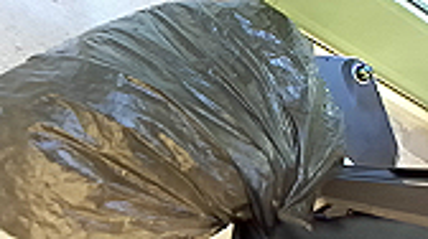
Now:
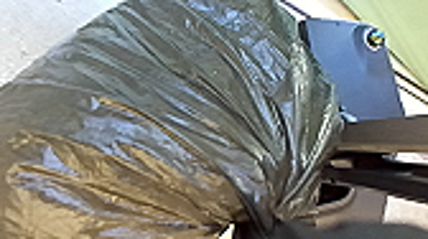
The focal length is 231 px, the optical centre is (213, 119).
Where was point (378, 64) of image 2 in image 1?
[368, 98]
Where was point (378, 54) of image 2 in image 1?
[367, 88]
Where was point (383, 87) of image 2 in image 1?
[374, 120]
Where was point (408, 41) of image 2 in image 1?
[397, 69]
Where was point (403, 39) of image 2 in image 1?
[392, 67]
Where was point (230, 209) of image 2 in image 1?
moved
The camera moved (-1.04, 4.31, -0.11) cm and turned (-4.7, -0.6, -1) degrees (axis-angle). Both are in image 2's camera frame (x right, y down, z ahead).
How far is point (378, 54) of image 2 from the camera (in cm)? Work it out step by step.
Same point in image 1: (367, 88)
Lens distortion: small
With the camera's turn undone = (367, 88) rotated by (4.7, 0.6, 1) degrees = (373, 71)
Shift in y = 71 − 54 = 17 px
Pixels from centre = 71 − 119 = -48 px
Depth = (focal length × move down − pixels from centre × move ahead) ÷ shift = (231 × 4.31 − (-48) × (-0.11)) ÷ 17 = (995.61 − 5.28) ÷ 17 = 990.33 ÷ 17 = 58.3 cm
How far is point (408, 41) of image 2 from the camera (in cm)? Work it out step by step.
Same point in image 1: (397, 69)
Lens distortion: small
With the camera's turn undone = (397, 69) rotated by (4.7, 0.6, 1) degrees = (406, 52)
Shift in y = 52 − 41 = 11 px
Pixels from centre = 52 − 119 = -67 px
Depth = (focal length × move down − pixels from centre × move ahead) ÷ shift = (231 × 4.31 − (-67) × (-0.11)) ÷ 11 = (995.61 − 7.37) ÷ 11 = 988.24 ÷ 11 = 89.8 cm
